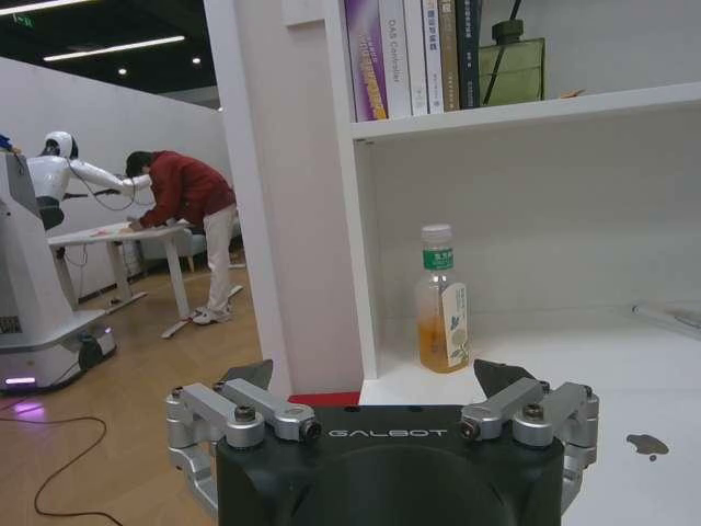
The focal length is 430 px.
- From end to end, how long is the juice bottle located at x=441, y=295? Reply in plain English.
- 20.5 cm, roughly.
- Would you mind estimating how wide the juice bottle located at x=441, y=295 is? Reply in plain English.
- Roughly 6.8 cm.
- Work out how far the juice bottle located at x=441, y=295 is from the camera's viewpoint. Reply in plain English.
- 57.1 cm or so.
